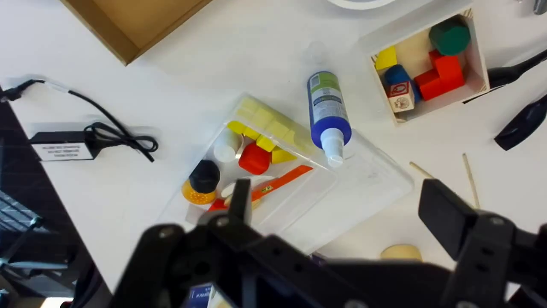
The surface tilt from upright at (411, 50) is 88 degrees.
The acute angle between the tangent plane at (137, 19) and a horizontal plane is 1 degree.
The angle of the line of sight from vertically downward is 39 degrees.
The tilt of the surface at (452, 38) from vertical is 86 degrees.
